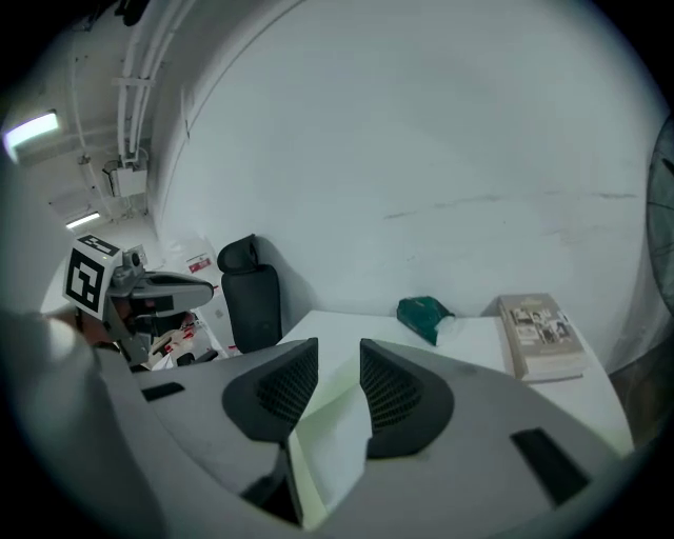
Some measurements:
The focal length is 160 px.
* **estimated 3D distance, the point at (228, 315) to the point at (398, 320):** 1283 millimeters
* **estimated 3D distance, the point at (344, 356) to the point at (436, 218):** 459 millimeters
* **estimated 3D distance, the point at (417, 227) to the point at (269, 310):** 674 millimeters
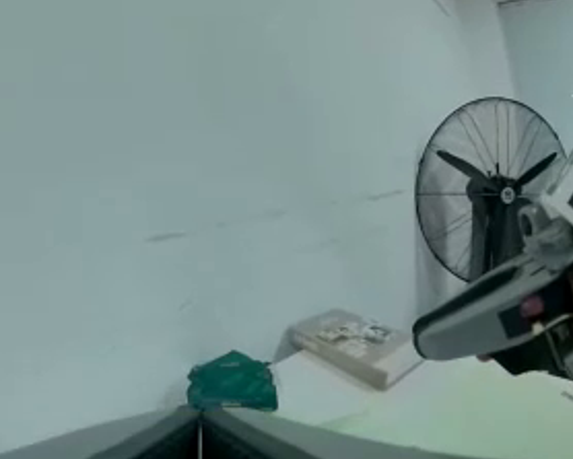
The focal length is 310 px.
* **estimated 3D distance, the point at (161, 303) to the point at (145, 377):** 146 millimeters
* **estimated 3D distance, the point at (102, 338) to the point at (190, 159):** 360 millimeters
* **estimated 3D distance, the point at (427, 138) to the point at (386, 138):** 435 millimeters
